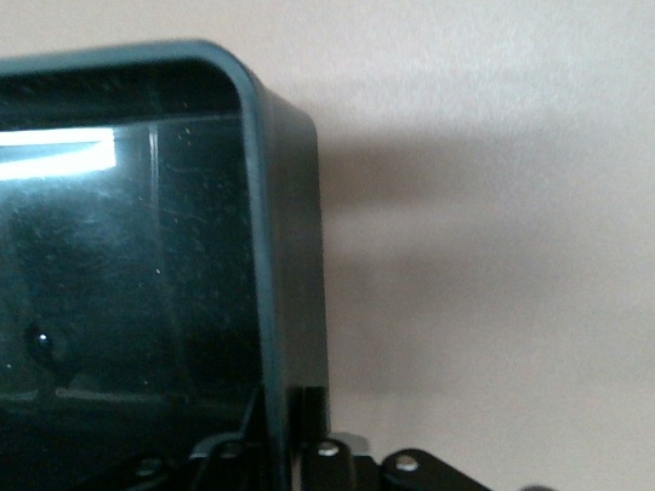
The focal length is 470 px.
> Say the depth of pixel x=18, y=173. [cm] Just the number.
22.6
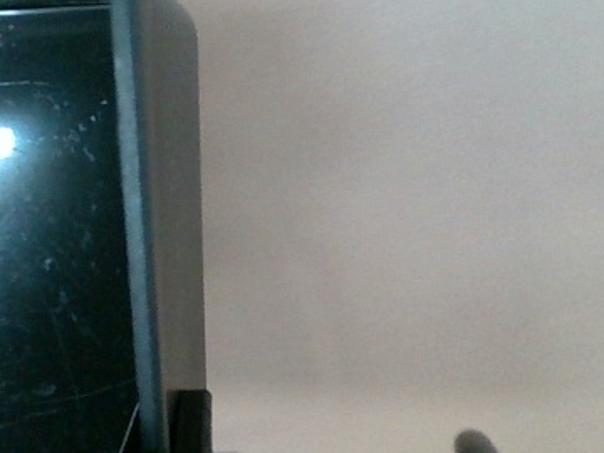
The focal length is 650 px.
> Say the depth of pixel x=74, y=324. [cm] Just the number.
20.8
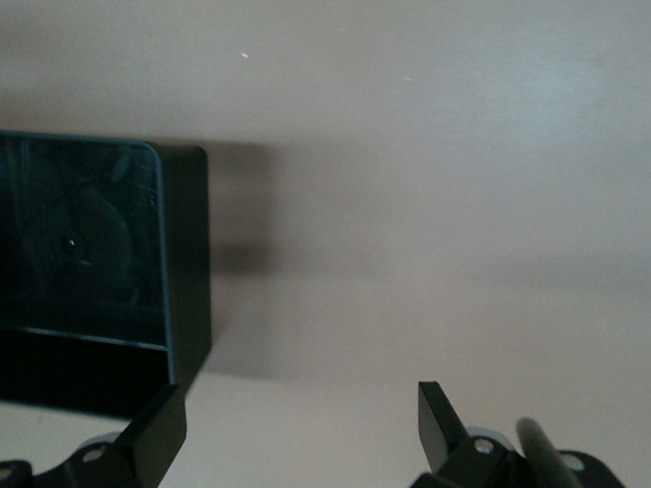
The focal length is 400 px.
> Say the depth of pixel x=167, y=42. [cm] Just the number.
35.6
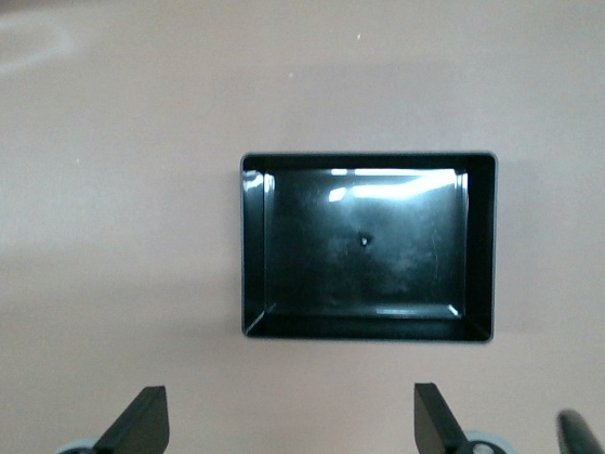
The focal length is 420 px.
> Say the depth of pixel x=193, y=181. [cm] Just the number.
66.5
